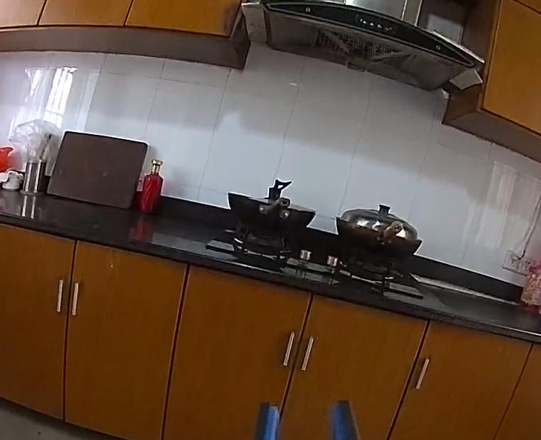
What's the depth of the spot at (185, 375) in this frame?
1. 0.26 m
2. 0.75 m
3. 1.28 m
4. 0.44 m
3
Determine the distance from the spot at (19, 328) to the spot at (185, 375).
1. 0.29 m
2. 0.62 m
2
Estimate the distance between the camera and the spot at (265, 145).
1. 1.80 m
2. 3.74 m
1
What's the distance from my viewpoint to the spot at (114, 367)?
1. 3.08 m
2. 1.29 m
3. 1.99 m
2
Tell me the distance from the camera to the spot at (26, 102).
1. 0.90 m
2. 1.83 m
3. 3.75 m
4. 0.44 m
2
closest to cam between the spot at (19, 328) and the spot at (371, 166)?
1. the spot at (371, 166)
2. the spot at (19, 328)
2
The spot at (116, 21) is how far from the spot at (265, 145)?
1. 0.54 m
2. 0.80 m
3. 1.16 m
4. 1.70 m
2
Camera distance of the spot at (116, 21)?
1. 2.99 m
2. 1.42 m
2
